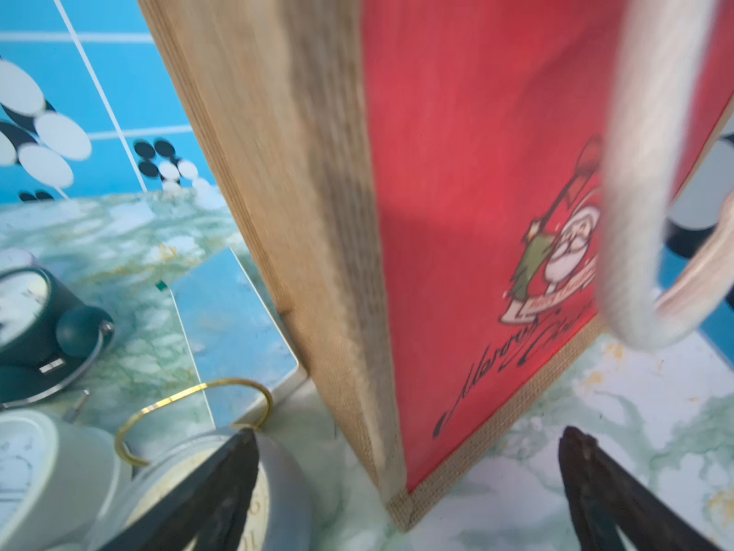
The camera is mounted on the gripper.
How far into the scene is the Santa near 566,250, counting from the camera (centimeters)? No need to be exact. About 13 cm from the camera.
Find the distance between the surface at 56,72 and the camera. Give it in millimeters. Close to 395 mm.
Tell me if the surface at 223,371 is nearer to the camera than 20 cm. no
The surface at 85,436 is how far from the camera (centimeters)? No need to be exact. That's 19 cm.
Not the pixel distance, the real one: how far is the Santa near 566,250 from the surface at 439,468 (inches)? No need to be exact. roughly 6 in
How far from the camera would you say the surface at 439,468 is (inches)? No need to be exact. Close to 7 in.
